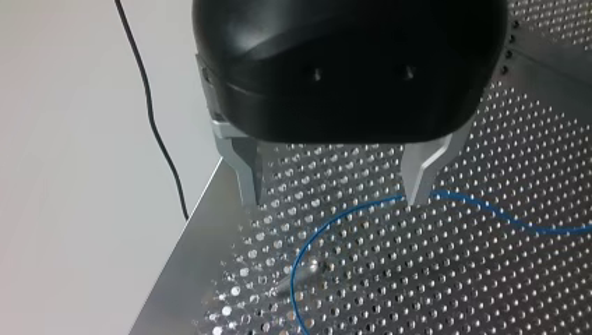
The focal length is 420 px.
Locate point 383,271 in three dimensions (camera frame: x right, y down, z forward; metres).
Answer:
(0.088, 0.098, 0.456)

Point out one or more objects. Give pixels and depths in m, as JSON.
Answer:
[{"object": "post", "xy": [307, 271], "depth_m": 0.437}]

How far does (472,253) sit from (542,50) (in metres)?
0.338

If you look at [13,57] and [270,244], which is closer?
[270,244]

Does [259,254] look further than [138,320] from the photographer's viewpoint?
Yes

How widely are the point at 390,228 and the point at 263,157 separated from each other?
0.163 meters

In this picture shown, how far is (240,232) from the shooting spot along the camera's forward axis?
0.438m

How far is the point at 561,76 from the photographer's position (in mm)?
609

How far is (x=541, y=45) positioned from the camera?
621 mm

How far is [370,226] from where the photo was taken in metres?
0.470

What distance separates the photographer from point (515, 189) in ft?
1.729

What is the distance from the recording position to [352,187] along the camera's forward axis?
48.1cm

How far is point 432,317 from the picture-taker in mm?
451

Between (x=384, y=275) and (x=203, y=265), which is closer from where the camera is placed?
(x=203, y=265)

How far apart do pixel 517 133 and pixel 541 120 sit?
0.046 m

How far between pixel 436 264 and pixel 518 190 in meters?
0.154

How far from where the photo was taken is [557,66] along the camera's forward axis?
24.14 inches

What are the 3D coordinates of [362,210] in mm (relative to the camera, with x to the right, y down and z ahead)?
(69, 33, 473)
